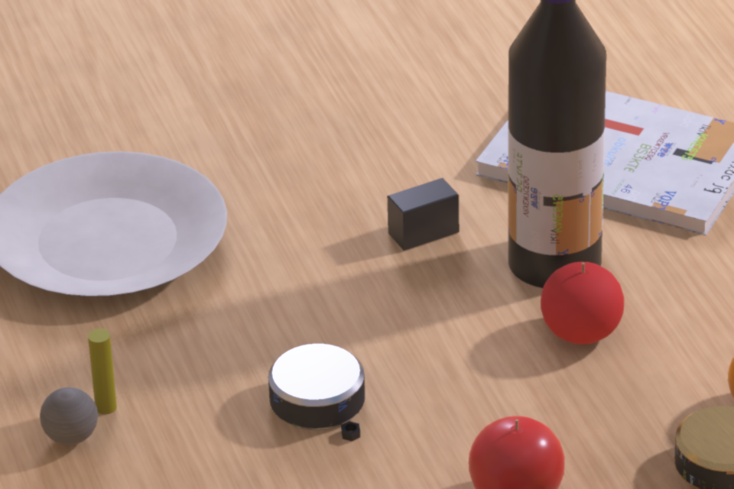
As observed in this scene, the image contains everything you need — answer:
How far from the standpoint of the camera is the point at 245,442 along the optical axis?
2740 millimetres

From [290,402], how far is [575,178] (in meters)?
0.34

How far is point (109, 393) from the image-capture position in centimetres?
276.4

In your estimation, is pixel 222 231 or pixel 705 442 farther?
pixel 222 231

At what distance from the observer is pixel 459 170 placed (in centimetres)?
306.0

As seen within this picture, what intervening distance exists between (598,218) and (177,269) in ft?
1.29

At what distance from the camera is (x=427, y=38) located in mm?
3249

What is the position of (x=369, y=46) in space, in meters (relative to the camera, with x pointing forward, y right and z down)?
(3.239, 0.003, -0.205)

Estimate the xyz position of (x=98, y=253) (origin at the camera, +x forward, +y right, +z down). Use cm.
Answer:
(296.0, -25.4, 0.8)

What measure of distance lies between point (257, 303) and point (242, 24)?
477 mm

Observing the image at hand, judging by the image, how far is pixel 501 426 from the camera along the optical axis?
263.5 centimetres

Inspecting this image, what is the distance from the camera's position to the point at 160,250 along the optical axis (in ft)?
9.71

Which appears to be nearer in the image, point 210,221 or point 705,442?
point 705,442

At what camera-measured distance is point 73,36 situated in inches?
128.74

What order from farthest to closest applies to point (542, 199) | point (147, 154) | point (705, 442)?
point (147, 154) > point (542, 199) > point (705, 442)

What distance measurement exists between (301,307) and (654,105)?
0.46 m

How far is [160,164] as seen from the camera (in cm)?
304.3
